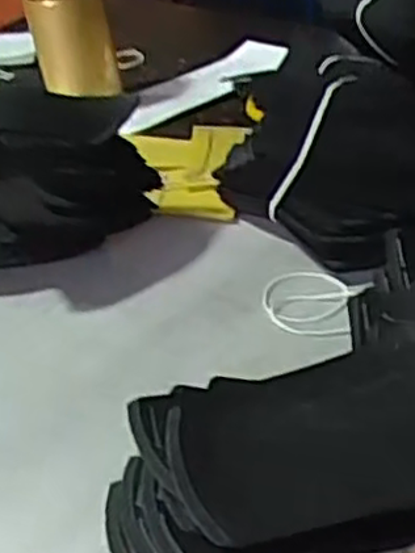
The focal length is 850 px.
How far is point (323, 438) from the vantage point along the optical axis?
1.146 feet

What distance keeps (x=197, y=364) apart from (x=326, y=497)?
15.1cm

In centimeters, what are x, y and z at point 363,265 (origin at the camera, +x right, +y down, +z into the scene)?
(9.3, -0.6, 50.4)

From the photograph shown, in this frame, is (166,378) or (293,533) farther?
(166,378)

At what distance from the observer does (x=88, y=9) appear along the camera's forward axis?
776mm

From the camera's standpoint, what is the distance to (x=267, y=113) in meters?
0.518

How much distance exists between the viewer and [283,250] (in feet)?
1.818

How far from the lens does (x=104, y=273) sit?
0.563 m

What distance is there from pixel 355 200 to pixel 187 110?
1.090ft

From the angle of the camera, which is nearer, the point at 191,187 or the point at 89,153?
the point at 89,153

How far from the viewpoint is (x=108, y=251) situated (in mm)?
577

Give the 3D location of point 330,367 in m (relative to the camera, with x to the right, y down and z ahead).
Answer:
(0.059, 0.044, 0.402)

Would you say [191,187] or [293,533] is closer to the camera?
[293,533]

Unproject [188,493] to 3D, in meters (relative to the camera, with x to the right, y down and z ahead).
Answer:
(-0.008, 0.086, 0.331)

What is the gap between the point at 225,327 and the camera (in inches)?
19.31

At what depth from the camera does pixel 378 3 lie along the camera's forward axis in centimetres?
58.6

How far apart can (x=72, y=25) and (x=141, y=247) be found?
29.3 centimetres

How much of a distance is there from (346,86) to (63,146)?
17.8cm

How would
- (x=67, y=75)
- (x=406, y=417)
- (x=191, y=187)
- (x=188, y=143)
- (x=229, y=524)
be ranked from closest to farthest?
(x=229, y=524) < (x=406, y=417) < (x=191, y=187) < (x=188, y=143) < (x=67, y=75)

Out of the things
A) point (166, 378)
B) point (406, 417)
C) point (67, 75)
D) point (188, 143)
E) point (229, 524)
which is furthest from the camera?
point (67, 75)

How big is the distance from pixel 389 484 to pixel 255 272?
0.224m

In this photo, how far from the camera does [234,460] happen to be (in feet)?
1.120

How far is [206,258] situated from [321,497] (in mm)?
252
